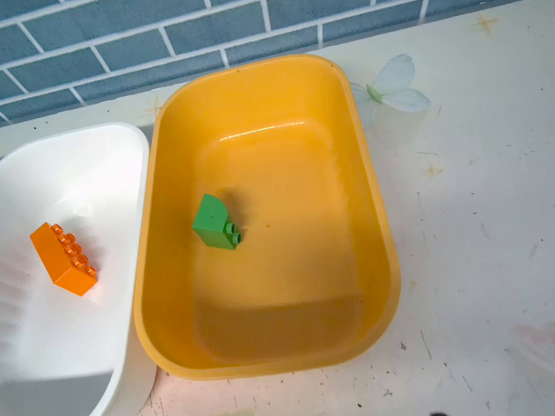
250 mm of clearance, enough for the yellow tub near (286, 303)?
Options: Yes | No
Yes
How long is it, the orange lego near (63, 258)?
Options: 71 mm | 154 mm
71 mm
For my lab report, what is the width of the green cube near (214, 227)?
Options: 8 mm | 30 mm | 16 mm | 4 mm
30 mm
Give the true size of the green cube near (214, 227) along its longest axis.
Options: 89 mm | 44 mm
44 mm
